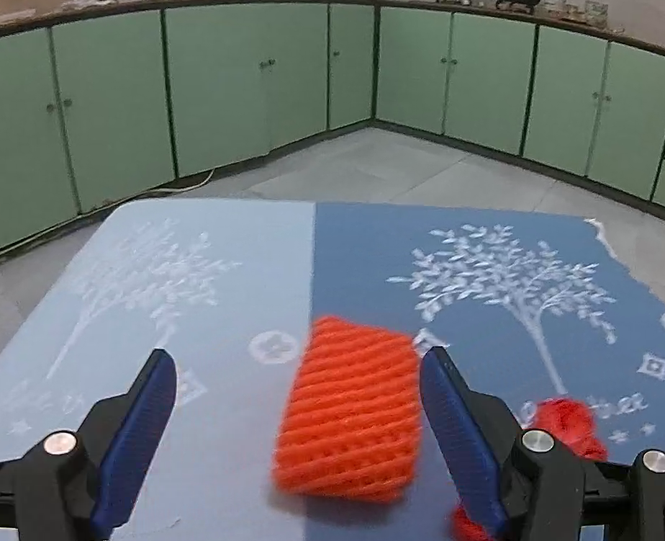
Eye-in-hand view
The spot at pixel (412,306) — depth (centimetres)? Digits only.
33
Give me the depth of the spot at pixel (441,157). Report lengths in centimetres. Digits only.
212
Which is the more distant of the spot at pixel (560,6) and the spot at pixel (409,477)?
spot at pixel (560,6)
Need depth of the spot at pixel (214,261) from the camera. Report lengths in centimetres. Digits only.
38
